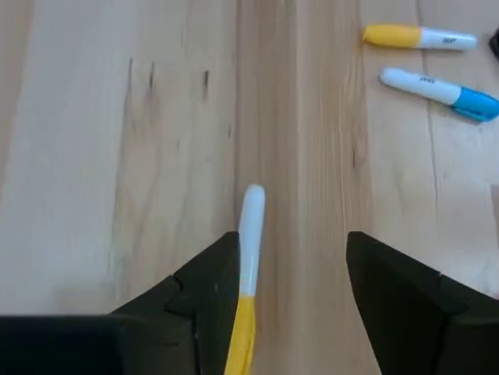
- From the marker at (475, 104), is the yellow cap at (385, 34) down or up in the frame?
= up
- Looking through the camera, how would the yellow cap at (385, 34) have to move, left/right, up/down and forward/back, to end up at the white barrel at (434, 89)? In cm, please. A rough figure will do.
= 3 right, 3 down and 0 back
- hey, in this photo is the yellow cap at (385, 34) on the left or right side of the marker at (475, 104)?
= left
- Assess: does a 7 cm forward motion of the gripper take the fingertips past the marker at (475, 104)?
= No.
